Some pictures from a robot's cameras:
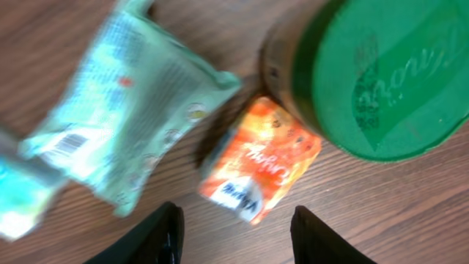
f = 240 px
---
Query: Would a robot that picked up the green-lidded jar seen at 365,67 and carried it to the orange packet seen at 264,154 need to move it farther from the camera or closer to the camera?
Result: farther
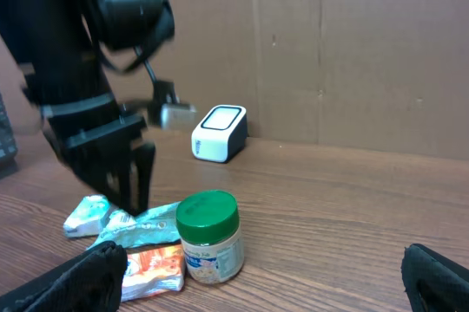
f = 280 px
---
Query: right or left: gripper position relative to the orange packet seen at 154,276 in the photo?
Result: right
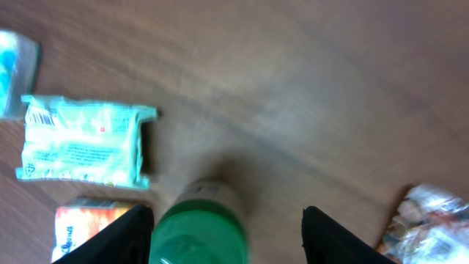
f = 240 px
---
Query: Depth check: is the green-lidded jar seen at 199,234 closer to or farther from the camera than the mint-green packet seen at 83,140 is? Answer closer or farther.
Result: closer
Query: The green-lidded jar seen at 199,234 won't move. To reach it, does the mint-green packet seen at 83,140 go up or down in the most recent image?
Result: down
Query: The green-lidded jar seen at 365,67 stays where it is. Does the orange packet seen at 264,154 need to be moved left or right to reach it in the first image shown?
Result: right
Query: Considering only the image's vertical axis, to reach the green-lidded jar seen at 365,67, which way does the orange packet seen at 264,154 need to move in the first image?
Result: up
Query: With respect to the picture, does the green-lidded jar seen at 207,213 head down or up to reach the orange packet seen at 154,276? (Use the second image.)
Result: down
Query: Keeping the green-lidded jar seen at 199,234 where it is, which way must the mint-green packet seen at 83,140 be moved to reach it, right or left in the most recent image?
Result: right
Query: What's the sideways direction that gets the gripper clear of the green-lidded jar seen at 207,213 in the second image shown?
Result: right
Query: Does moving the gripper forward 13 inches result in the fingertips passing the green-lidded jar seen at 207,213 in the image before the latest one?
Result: yes
